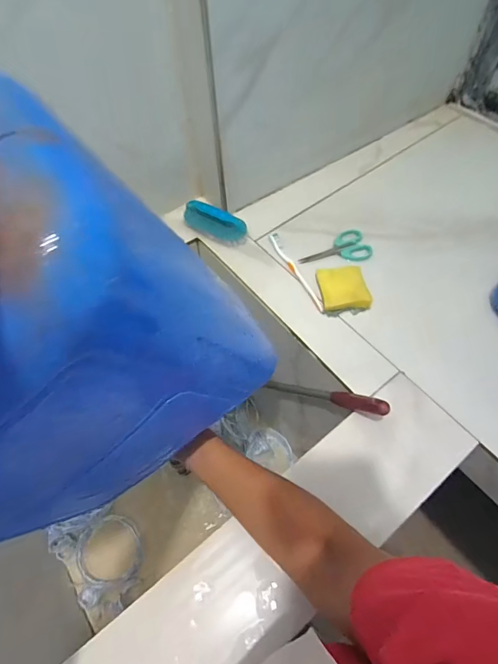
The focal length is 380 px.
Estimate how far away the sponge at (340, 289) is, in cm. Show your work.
Opposite edges: (319, 292), (367, 286)
True size parallel to the image plane ≈ 7.5 cm
Apparent size = √((367 - 319)² + (292 - 286)²) = 48 px
Distance from the camera = focal length × true size / apparent size = 380 × 7.5 / 48 = 59.4 cm
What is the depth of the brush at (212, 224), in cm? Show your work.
Opposite edges: (184, 210), (247, 236)
True size parallel to the image plane ≈ 11.8 cm
Apparent size = √((247 - 184)² + (236 - 210)²) = 68 px
Distance from the camera = focal length × true size / apparent size = 380 × 11.8 / 68 = 65.9 cm
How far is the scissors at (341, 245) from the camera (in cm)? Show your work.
Opposite edges: (299, 259), (370, 257)
True size parallel to the image plane ≈ 12.1 cm
Apparent size = √((370 - 299)² + (259 - 257)²) = 71 px
Distance from the camera = focal length × true size / apparent size = 380 × 12.1 / 71 = 64.8 cm
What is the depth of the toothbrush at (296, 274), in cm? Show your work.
Opposite edges: (270, 234), (322, 313)
True size parallel to the image plane ≈ 15.6 cm
Apparent size = √((322 - 270)² + (313 - 234)²) = 95 px
Distance from the camera = focal length × true size / apparent size = 380 × 15.6 / 95 = 62.4 cm
